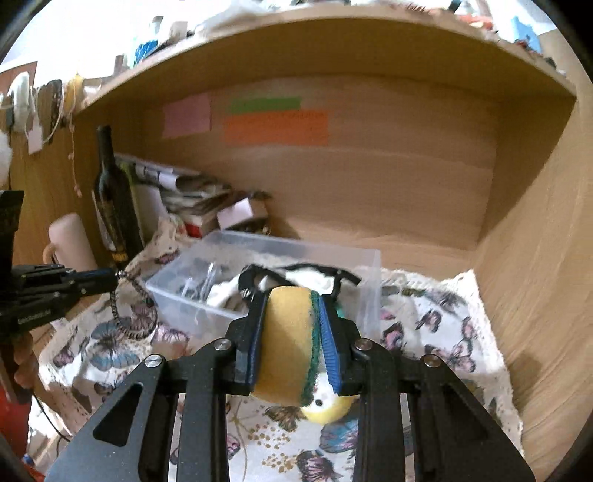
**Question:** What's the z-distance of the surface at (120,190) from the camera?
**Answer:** 300 millimetres

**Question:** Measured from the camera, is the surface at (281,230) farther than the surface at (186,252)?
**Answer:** yes

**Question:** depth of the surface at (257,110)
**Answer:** 368 millimetres

